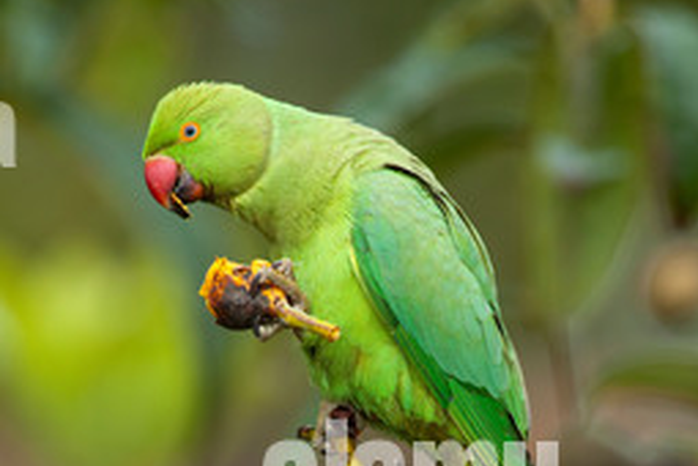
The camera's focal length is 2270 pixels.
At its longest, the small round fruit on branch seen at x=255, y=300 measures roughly 51mm.
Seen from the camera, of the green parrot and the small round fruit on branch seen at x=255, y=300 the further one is the green parrot.
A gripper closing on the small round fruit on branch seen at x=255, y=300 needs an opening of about 24mm.
